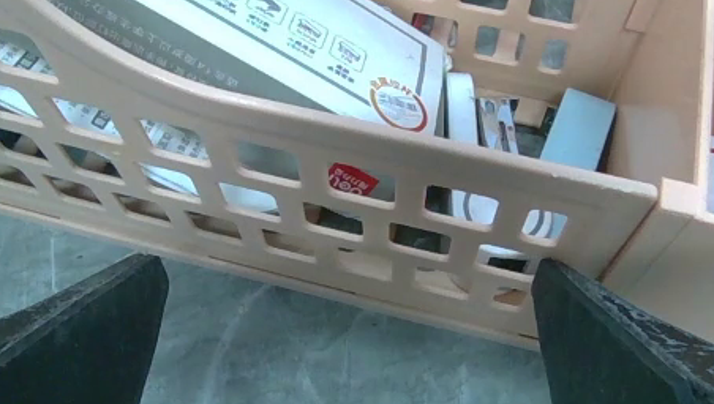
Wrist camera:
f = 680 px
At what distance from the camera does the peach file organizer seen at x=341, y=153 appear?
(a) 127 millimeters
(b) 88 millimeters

(a) 127 millimeters

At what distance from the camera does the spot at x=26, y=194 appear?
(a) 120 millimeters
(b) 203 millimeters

(b) 203 millimeters

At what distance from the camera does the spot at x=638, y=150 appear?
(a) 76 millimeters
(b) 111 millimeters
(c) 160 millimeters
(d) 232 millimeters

(c) 160 millimeters

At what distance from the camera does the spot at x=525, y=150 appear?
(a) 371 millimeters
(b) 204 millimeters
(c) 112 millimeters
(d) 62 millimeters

(b) 204 millimeters

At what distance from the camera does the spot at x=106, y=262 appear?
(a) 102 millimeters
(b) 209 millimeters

(b) 209 millimeters

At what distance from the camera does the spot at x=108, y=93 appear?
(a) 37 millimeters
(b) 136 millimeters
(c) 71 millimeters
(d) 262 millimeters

(b) 136 millimeters

